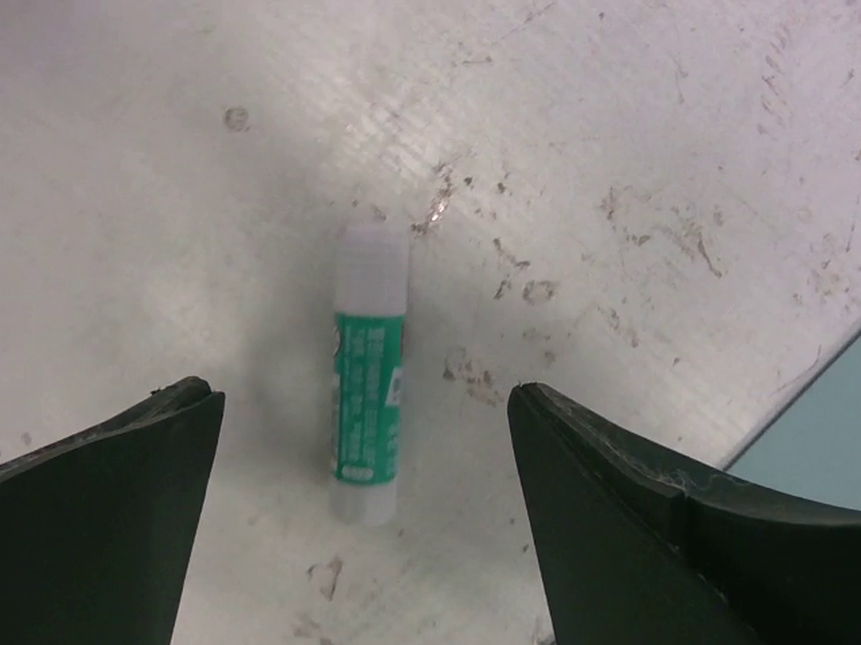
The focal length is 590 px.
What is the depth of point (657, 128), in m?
0.164
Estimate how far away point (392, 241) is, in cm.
16.8
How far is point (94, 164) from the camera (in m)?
0.167
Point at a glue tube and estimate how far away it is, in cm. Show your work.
Position in the image: (371, 269)
Endpoints: (360, 523), (374, 222)
Size in pixels = √((374 - 360)² + (523 - 222)²) = 301 px
Physical size ≈ 8.6 cm
Depth = focal length × physical size / size in pixels = 590 × 8.6 / 301 = 16.9 cm
